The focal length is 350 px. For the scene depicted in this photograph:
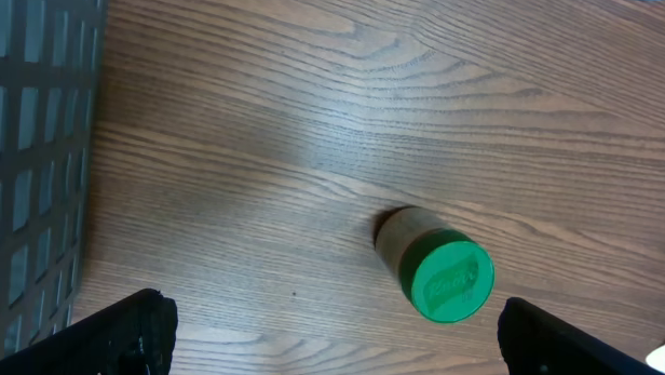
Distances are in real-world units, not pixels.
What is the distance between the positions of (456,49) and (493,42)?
0.036 m

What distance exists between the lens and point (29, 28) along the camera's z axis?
0.138 m

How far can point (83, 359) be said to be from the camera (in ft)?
0.219

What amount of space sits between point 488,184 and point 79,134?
0.326m

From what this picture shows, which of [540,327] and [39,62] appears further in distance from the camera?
[39,62]

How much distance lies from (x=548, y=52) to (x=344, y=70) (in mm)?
190

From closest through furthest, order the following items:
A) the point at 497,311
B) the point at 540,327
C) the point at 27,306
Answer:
the point at 540,327
the point at 27,306
the point at 497,311

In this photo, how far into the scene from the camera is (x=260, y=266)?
0.310 meters

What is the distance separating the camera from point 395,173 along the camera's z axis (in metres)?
0.313

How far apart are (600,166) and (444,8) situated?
0.231m

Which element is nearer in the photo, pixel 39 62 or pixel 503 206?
pixel 39 62

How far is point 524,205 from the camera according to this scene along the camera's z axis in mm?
346

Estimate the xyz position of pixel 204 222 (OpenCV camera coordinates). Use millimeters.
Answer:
(-107, 29, 292)

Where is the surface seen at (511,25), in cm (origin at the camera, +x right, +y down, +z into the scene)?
(15.5, -14.0, 30.1)

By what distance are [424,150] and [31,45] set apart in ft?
0.879

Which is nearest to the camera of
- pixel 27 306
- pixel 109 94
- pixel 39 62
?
pixel 39 62

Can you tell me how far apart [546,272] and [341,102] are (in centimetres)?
28.7

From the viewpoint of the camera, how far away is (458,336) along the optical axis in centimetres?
36.9

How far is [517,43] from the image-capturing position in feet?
1.003

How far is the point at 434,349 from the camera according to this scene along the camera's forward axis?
0.367m

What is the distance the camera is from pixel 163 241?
0.949 feet

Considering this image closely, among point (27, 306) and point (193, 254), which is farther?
point (193, 254)

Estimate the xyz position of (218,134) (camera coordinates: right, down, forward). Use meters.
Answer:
(-0.090, -0.042, 0.278)
